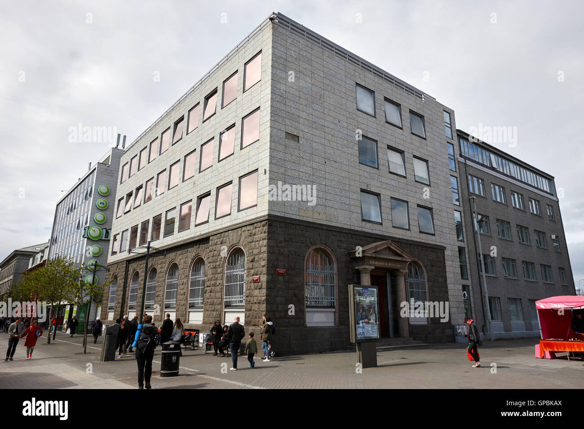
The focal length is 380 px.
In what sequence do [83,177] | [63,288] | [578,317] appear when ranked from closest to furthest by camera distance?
[578,317], [63,288], [83,177]

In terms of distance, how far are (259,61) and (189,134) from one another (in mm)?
8809

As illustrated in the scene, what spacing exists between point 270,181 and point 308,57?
8578 millimetres

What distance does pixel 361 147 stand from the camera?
928 inches

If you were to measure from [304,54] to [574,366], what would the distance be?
19.4m

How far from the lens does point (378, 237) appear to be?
22.5 m

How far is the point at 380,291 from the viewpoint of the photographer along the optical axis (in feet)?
73.7

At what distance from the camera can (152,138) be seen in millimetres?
33562

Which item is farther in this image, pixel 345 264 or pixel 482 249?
pixel 482 249

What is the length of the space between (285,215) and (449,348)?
12070mm

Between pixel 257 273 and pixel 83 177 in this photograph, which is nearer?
pixel 257 273

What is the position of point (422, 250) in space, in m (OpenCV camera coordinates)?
(8.60, 2.39, 24.91)

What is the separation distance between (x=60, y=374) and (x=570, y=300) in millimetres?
20517

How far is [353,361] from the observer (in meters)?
15.0

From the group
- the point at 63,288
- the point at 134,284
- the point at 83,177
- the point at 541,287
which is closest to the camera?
the point at 63,288

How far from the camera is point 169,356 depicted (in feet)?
39.2

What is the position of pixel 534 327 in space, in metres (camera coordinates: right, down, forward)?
(22.43, 10.44, 34.81)

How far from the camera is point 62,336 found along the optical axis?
121 ft

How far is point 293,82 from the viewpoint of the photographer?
20891 millimetres

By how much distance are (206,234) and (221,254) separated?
2339mm

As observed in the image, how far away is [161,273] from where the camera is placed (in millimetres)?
27062

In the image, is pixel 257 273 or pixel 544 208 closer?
pixel 257 273

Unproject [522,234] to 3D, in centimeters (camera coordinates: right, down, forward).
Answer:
(2307, 195, 3769)
